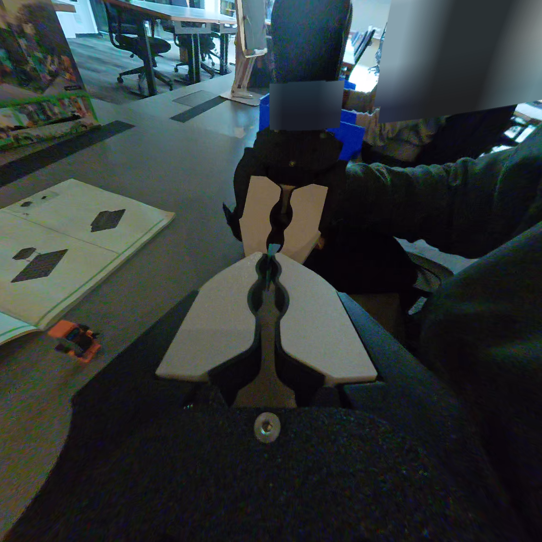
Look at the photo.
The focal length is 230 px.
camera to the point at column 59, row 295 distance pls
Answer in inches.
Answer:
8.7 in
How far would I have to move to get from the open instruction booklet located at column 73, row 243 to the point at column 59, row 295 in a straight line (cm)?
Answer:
7.7 cm
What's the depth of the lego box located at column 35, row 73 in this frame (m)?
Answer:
0.370 m
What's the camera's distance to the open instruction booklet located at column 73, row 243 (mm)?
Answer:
268 mm
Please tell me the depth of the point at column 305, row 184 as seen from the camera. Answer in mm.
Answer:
193 mm
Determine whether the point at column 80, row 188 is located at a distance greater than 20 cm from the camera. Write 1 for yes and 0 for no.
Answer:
1
